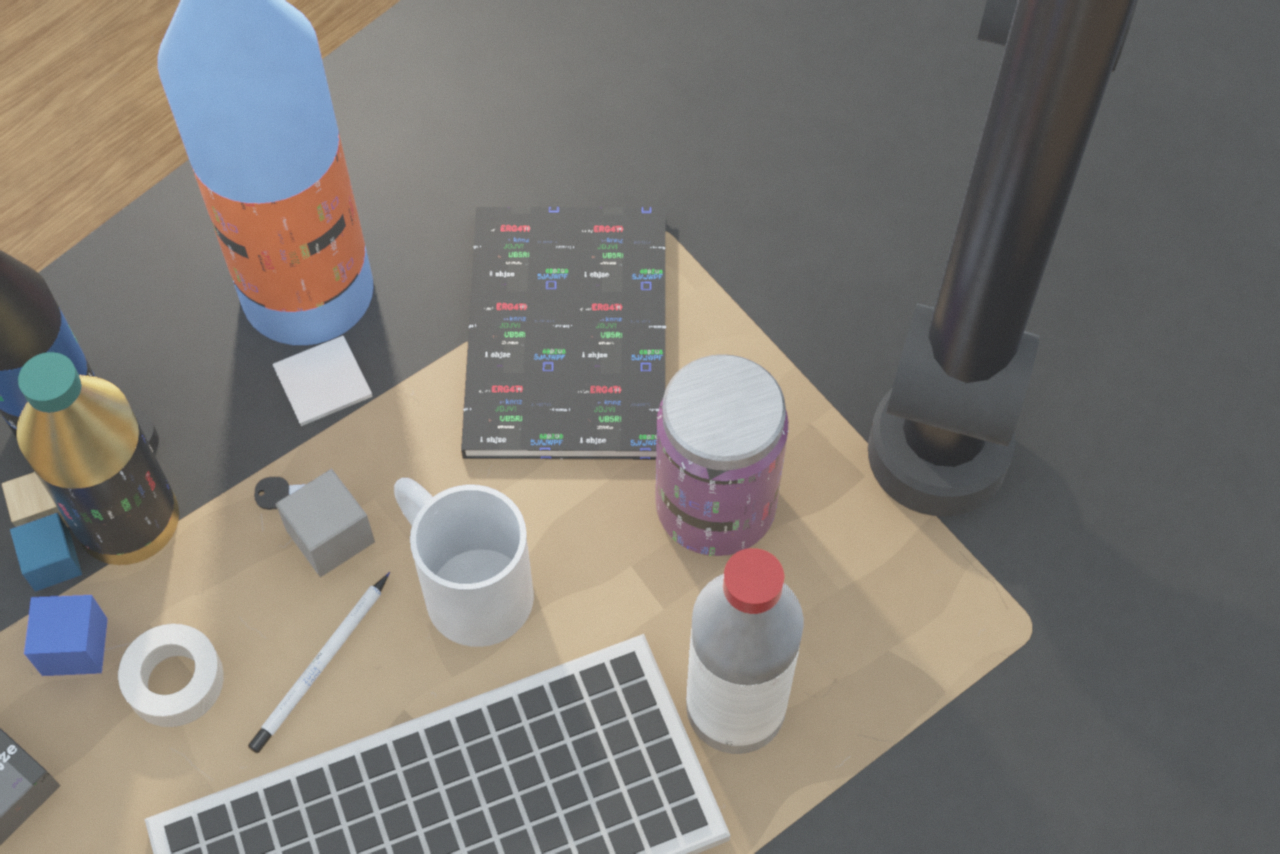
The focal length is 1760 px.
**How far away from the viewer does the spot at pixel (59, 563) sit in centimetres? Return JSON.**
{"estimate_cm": 104.9}

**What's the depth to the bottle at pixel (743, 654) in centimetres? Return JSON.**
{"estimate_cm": 89.7}

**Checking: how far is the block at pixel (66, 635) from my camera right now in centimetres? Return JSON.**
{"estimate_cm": 101.4}

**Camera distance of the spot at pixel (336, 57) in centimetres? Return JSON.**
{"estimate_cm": 127.2}

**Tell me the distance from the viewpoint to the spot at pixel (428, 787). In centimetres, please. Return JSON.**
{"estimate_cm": 98.9}

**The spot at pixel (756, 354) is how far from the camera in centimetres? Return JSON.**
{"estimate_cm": 114.9}

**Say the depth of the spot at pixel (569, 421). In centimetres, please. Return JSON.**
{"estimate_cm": 111.0}

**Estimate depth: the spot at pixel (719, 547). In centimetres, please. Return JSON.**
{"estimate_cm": 106.0}

